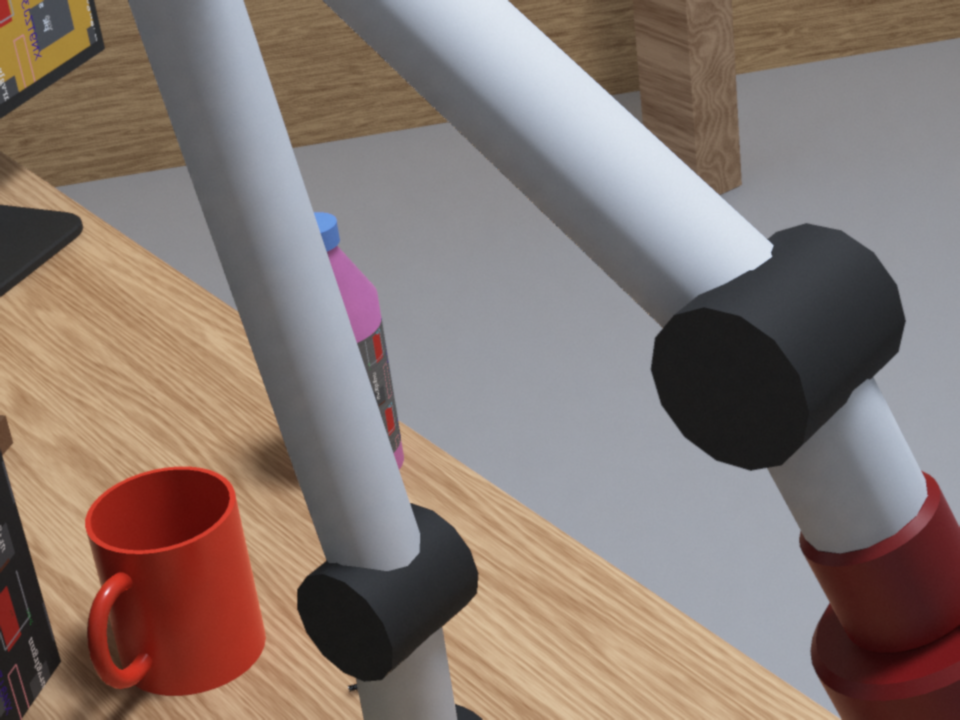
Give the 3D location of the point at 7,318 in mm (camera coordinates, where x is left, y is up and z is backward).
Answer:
(356, 31, -1479)

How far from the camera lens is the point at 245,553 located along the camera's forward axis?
106.7 cm

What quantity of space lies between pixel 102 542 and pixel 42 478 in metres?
0.260

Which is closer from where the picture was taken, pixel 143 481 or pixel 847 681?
pixel 847 681

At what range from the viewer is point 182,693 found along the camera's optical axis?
106.6 cm

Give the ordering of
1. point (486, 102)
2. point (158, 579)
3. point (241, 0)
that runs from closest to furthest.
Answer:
1. point (486, 102)
2. point (241, 0)
3. point (158, 579)

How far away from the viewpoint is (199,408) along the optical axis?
133.0 cm

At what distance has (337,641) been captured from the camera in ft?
2.946

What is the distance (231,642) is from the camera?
1.063m

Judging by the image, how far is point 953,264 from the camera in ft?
10.174

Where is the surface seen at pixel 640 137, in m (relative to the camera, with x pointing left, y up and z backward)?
(-0.053, 0.074, -0.648)

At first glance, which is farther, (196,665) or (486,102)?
(196,665)

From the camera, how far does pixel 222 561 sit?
41.00 inches

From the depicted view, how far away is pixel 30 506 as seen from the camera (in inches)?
49.16

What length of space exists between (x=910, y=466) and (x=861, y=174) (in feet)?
9.322

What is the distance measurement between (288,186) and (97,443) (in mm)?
531

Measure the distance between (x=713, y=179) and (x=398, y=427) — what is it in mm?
2226

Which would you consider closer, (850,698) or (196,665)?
(850,698)

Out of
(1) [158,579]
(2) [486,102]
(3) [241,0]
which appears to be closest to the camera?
(2) [486,102]

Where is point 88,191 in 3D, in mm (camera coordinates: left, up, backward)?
(747, 322, -3742)

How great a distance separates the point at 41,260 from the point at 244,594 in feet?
1.863

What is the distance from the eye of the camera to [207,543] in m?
1.029

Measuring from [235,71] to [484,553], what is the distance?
1.417ft
